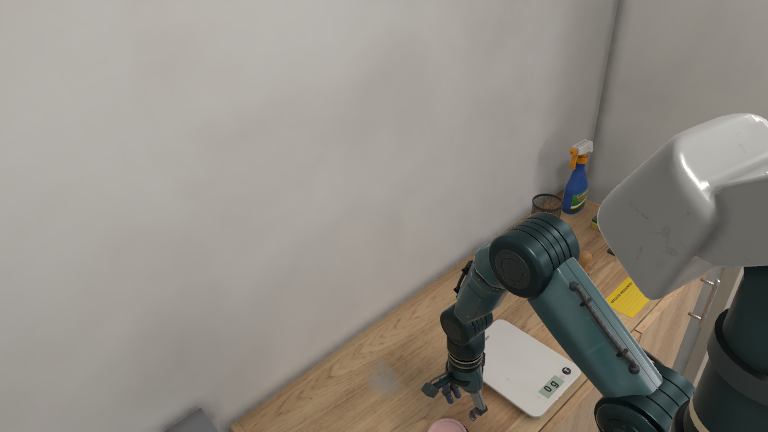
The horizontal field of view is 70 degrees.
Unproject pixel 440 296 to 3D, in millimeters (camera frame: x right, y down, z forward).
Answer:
(142, 202, 1381)

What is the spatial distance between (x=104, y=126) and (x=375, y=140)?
500 millimetres

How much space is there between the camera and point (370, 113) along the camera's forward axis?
1.037 m

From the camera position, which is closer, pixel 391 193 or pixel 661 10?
pixel 391 193

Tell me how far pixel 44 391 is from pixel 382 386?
62.2cm

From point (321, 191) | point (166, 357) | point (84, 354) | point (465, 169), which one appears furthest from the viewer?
point (465, 169)

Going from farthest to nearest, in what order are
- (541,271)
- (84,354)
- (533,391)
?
(533,391) > (84,354) > (541,271)

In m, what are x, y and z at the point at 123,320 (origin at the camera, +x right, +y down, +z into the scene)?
(-0.403, 0.162, 0.851)

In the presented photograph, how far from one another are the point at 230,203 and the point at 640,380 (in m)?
0.645

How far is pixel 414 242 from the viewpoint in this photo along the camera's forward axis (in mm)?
1304

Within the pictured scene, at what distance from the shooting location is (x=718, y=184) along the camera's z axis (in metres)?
0.210

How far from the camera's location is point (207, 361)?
1.004 m

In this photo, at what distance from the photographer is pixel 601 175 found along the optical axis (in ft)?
5.884

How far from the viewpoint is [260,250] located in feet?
3.232

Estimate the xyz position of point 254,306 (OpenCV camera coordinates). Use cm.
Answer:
(-24.3, 17.0, 103.0)

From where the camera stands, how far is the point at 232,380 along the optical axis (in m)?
1.068

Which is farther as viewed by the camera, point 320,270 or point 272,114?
point 320,270

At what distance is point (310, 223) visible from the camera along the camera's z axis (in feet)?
3.425

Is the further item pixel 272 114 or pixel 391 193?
pixel 391 193

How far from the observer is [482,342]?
0.911 meters

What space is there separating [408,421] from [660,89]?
113.7 centimetres

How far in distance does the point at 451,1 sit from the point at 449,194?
0.447m

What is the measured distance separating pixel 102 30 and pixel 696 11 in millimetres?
1365
